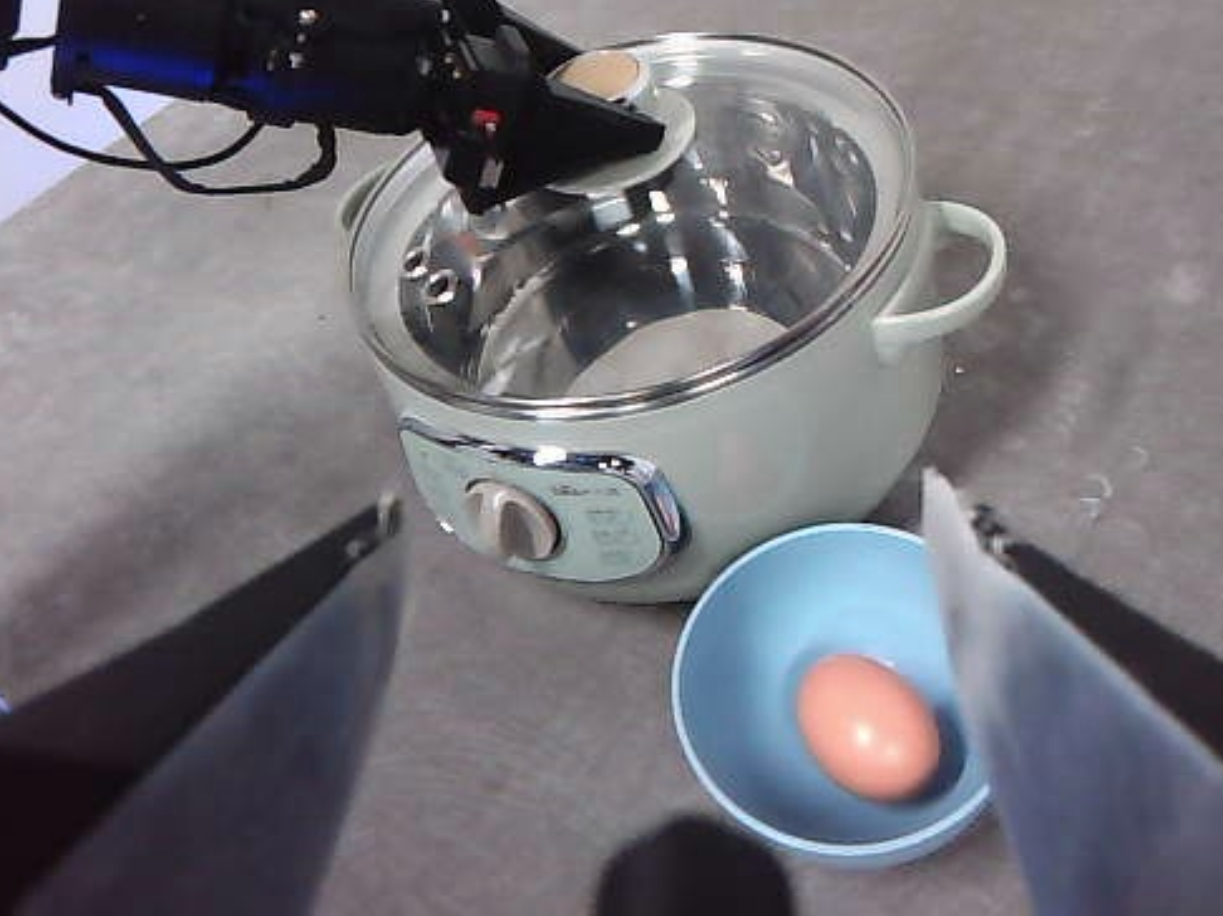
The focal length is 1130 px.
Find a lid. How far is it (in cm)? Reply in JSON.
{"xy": [592, 298], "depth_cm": 54.6}
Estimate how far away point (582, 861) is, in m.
0.41
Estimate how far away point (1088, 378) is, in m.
0.52
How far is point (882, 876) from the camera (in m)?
0.39
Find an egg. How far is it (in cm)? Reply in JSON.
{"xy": [866, 726], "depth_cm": 38.9}
